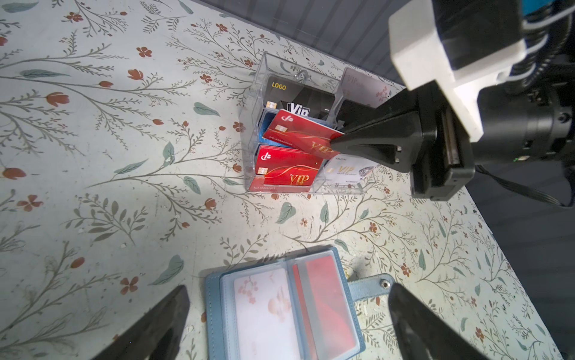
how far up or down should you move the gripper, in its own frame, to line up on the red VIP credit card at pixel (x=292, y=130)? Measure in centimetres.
up by 3.9 cm
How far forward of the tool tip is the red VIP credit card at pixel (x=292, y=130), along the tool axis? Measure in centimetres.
14.0 cm
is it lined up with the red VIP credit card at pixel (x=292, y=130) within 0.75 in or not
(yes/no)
no
